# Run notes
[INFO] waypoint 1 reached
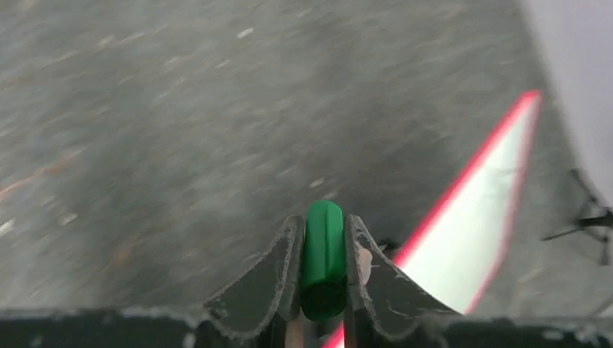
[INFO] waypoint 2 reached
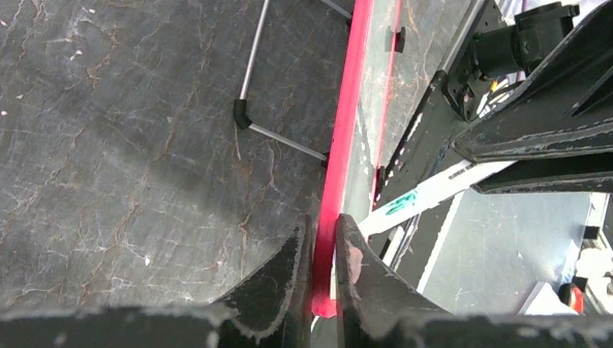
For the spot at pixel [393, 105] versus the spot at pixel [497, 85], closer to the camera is the spot at pixel [393, 105].
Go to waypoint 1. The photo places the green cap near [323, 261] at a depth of 11.9 cm.
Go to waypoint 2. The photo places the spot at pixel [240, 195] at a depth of 38.1 cm.
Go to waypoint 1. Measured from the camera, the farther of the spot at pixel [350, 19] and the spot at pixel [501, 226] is the spot at pixel [350, 19].
